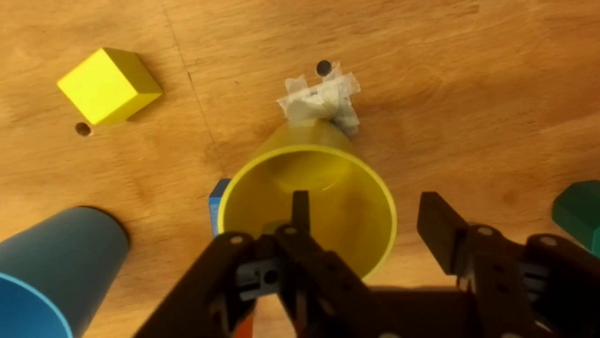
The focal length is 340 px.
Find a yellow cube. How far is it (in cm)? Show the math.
Location: (108, 89)
Endpoints: (78, 110), (142, 63)
Apparent span = sqrt((142 - 78)^2 + (110 - 63)^2) = 79 px
Actual span: about 4.3 cm
Depth = focal length * actual span / apparent span = 340 * 4.3 / 79 = 18.5 cm
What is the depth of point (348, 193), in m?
0.207
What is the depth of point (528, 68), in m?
0.200
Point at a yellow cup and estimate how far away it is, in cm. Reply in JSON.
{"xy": [346, 211], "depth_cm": 19.9}
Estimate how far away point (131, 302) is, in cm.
28.0
